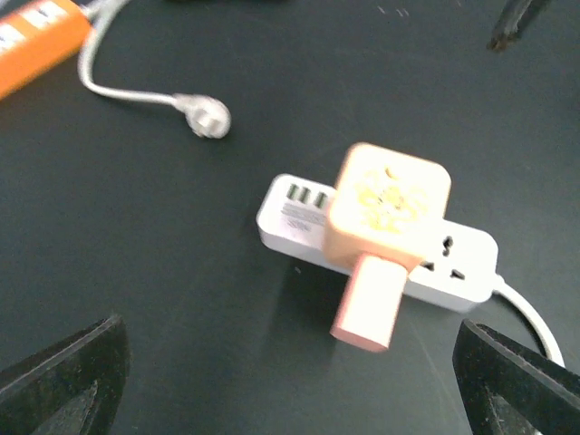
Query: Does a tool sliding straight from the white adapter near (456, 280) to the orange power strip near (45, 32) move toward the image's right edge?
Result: No
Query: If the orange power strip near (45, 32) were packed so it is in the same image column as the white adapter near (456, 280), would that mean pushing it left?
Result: No
